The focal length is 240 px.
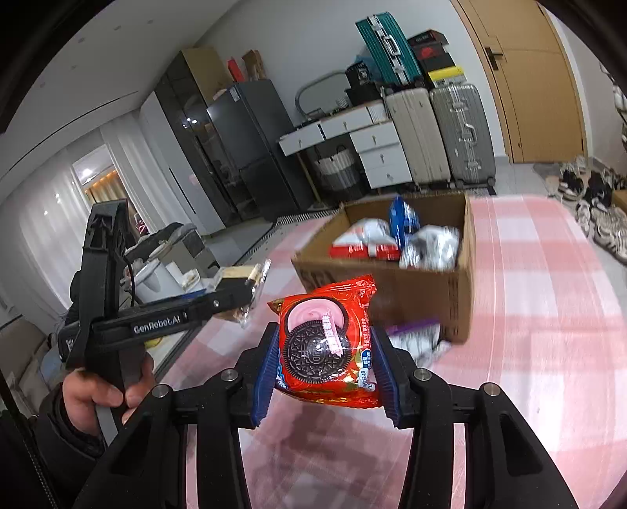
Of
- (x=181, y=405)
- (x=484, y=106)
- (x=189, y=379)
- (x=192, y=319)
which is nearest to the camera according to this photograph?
(x=181, y=405)

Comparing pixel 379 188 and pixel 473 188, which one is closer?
pixel 473 188

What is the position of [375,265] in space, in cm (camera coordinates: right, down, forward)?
(5.3, -0.6, 24.3)

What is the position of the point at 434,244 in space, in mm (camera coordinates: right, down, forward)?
(127, -30, 257)

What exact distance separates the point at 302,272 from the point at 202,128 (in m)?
3.140

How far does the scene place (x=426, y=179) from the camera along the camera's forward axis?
1.906 meters

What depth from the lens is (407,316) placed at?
266 mm

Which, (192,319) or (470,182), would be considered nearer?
(192,319)

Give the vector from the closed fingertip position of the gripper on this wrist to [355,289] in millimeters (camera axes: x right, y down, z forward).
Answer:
(18, -26, 13)

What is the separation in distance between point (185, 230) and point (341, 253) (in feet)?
7.026

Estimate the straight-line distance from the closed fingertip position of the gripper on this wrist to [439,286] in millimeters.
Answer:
141

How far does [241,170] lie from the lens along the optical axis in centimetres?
257.7

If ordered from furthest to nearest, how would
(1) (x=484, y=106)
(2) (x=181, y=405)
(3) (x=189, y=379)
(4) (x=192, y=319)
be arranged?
(1) (x=484, y=106) > (3) (x=189, y=379) > (4) (x=192, y=319) > (2) (x=181, y=405)

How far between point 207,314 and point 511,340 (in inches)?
12.39

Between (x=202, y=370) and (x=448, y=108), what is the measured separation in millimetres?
2144

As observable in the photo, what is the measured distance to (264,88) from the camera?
2.077 meters

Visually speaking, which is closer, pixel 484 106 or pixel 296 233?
pixel 296 233

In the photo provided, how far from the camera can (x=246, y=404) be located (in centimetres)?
6.6

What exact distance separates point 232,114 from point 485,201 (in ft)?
8.568

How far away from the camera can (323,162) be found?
7.282 feet

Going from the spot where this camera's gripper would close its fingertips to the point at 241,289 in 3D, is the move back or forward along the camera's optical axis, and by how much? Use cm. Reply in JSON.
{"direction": "forward", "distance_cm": 6.4}

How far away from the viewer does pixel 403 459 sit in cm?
16.8

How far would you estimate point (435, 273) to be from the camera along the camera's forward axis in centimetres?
20.7

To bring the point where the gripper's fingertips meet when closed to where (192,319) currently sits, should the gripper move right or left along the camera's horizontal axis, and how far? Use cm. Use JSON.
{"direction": "left", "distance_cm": 9.4}

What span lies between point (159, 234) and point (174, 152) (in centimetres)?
173.6

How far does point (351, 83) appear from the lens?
1.650 m

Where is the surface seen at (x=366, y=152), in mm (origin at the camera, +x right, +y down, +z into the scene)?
(386, -1089, 1992)
